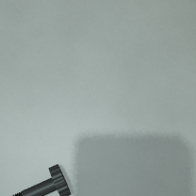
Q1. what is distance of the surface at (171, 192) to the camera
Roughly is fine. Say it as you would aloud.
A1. six inches

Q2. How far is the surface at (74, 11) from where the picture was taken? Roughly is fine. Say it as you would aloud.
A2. seven inches

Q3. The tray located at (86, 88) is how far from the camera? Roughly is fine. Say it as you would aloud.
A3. six inches

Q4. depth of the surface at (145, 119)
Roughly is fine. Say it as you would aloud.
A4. six inches

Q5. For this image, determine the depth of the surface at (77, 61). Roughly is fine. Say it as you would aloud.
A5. six inches

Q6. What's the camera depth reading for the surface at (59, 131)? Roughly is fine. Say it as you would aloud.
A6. six inches

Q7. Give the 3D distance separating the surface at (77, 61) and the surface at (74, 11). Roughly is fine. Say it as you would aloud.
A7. one inch

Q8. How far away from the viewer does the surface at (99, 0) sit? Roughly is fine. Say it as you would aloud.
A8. seven inches

